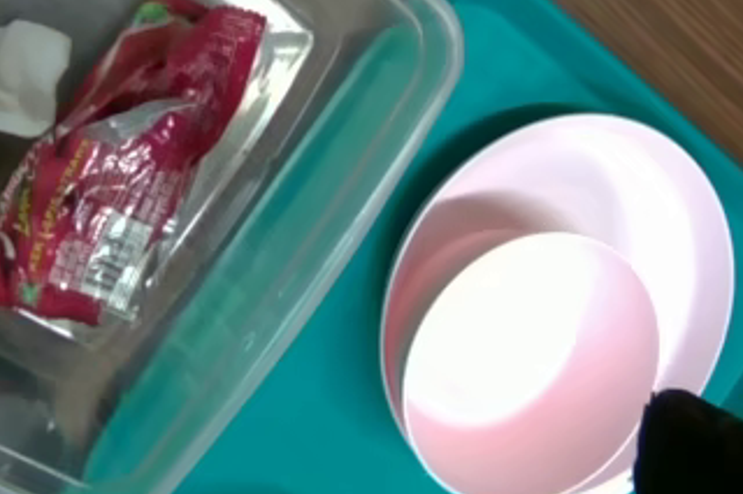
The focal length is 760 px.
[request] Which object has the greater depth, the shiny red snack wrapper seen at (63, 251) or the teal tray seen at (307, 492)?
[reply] teal tray
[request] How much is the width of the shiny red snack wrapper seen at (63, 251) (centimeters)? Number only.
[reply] 5.1
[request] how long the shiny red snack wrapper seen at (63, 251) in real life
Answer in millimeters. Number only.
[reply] 126
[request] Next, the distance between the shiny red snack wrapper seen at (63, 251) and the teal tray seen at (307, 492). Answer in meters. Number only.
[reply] 0.175
